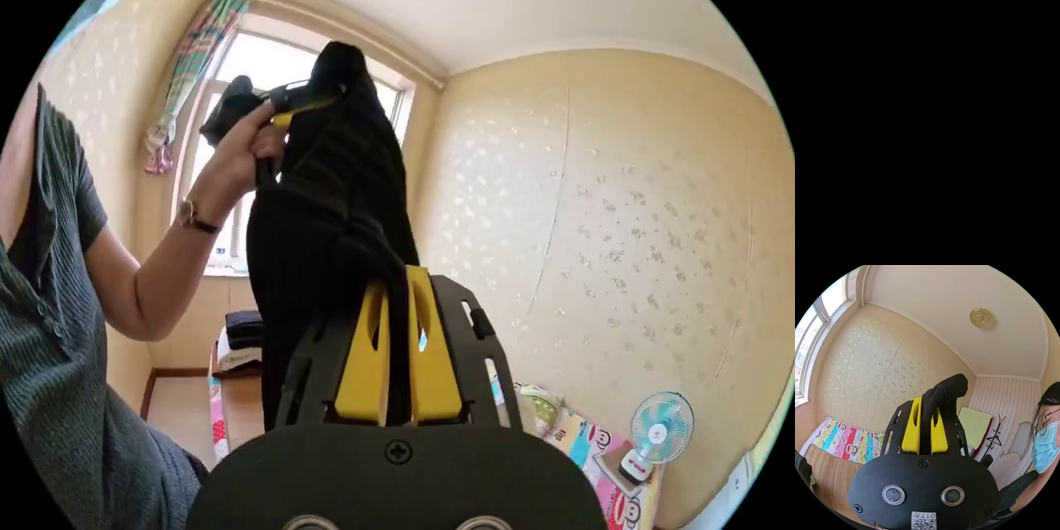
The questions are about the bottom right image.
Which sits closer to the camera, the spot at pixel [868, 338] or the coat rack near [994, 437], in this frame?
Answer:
spot at pixel [868, 338]
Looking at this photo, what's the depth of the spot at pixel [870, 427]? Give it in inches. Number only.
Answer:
61.2
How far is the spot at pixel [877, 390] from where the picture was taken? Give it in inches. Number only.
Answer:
61.4
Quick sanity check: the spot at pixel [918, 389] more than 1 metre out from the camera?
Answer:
Yep
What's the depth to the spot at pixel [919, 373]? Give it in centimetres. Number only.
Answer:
199.1
